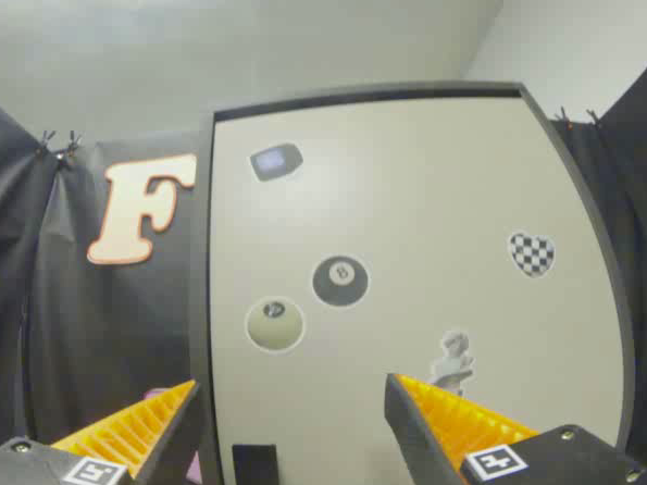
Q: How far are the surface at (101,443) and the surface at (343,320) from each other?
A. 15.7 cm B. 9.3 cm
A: A
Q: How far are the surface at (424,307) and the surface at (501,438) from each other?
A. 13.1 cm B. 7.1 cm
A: A
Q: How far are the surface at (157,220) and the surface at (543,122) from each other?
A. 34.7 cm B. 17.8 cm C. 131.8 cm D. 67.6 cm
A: D
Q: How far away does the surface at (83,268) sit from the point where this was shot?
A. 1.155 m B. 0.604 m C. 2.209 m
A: B
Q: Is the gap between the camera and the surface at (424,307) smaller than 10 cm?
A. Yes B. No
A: B
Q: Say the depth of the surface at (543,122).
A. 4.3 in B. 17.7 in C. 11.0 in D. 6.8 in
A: C
